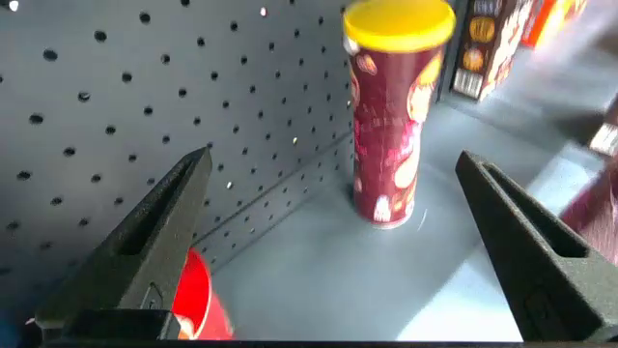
In the depth comparison of the spot at pixel x=533, y=39 and the spot at pixel x=24, y=149, the closer one is the spot at pixel x=24, y=149.
Looking at the spot at pixel x=560, y=194 and the spot at pixel x=472, y=179, the one further back is the spot at pixel x=560, y=194.
Out of the spot at pixel x=297, y=327 and the spot at pixel x=587, y=67, closest to the camera is the spot at pixel x=297, y=327.
The spot at pixel x=319, y=247 appears at a camera distance of 12 inches.
The vector from the spot at pixel x=24, y=149 to the spot at pixel x=472, y=179 has a length of 8 inches.
A straight line from the spot at pixel x=319, y=247 to the spot at pixel x=587, y=67 would be 21 inches long.
